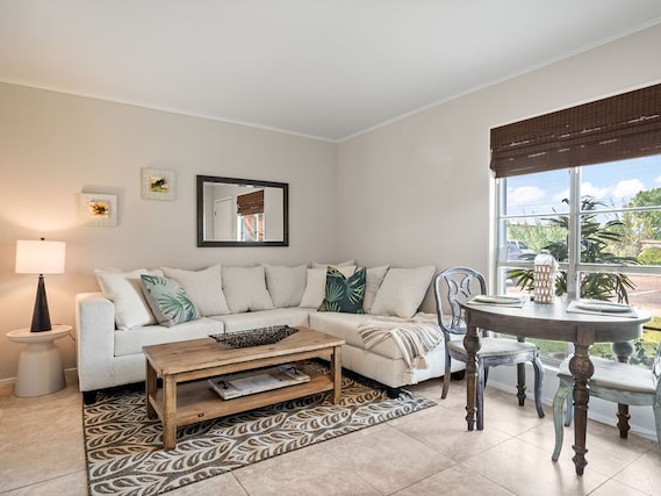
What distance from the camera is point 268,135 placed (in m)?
4.64

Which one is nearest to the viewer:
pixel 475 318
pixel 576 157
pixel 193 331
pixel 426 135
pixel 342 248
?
pixel 475 318

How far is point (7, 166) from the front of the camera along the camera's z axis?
3344mm

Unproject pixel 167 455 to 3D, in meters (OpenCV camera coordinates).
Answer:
(-0.85, 1.09, 2.15)

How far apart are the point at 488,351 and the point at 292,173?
3093 mm

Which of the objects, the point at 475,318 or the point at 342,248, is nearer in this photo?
the point at 475,318

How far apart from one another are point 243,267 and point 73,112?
204 centimetres

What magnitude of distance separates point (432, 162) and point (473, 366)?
2046 mm

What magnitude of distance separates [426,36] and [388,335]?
6.62 ft

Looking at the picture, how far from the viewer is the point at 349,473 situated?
1988mm

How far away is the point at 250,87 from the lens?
3.45m

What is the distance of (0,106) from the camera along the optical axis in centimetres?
331

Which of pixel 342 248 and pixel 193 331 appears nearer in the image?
pixel 193 331

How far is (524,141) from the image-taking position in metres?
3.04

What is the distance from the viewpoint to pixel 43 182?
3471 millimetres

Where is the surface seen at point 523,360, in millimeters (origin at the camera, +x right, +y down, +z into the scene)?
(1230, 719, 2572)

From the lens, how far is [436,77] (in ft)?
10.5

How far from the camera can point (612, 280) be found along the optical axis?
2634 millimetres

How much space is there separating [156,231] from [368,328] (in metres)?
2.29

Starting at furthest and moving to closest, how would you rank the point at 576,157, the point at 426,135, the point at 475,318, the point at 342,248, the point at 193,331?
the point at 342,248, the point at 426,135, the point at 193,331, the point at 576,157, the point at 475,318

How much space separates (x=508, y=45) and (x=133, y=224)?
3441 mm

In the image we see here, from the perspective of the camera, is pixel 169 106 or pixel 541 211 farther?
pixel 169 106

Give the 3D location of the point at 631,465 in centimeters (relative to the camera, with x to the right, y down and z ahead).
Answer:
(152, 110, 203)
